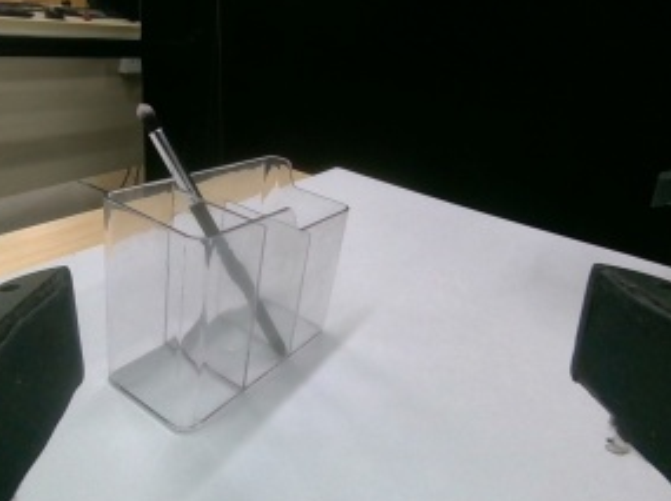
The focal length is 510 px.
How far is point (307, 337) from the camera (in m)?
0.312
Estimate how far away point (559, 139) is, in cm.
108.4
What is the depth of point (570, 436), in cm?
27.4
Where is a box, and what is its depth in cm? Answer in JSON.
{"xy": [224, 288], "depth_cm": 21.5}
